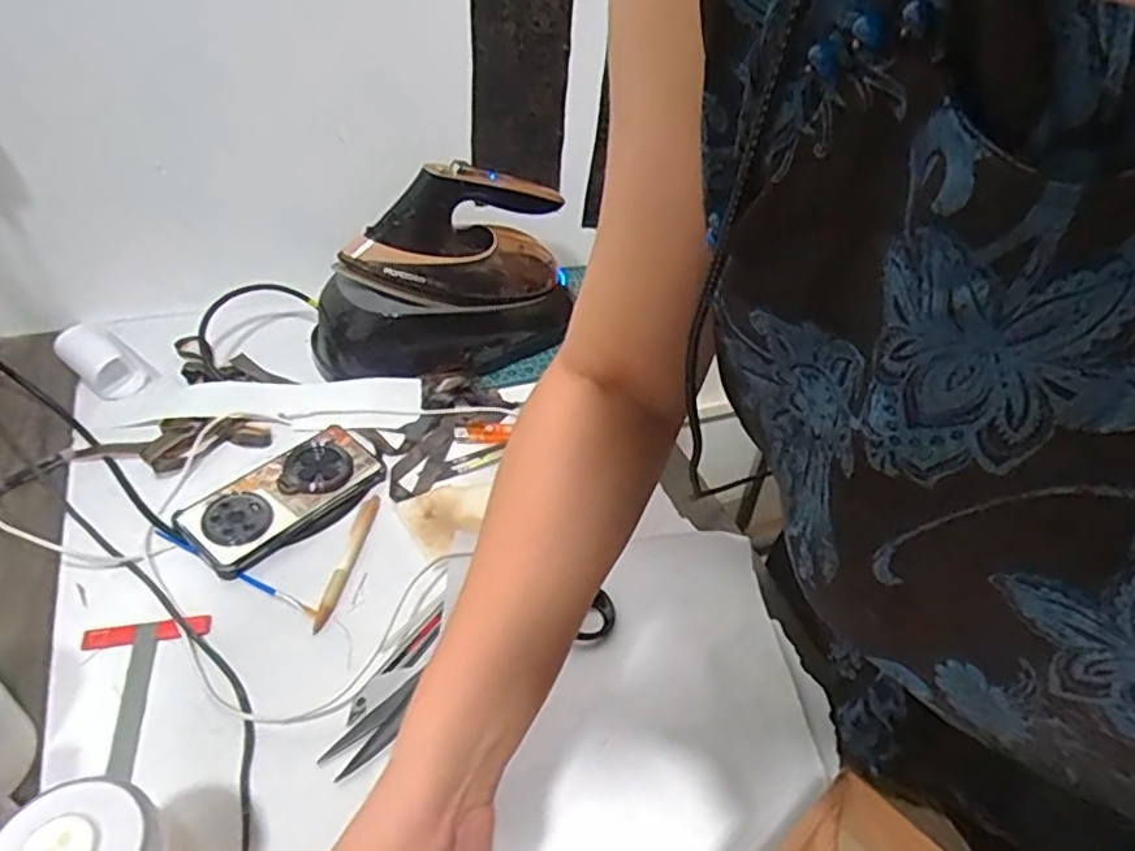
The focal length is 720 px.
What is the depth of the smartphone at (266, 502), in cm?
66.7
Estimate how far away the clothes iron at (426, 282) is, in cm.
83.5
